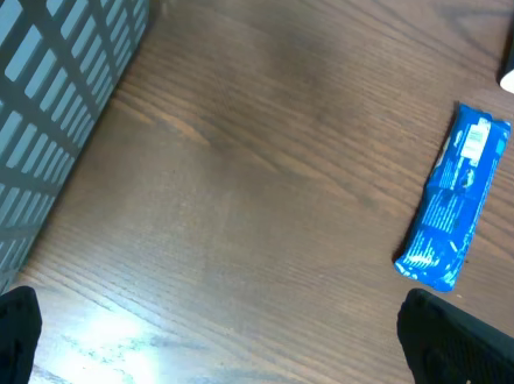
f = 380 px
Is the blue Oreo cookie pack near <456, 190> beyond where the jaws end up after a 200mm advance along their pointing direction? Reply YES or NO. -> YES.
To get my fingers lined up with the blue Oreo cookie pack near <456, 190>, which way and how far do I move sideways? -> Right: 0.237m.
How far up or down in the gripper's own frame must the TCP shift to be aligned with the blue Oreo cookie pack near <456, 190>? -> Down: 0.104m.
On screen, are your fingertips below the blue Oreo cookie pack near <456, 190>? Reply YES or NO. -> YES.
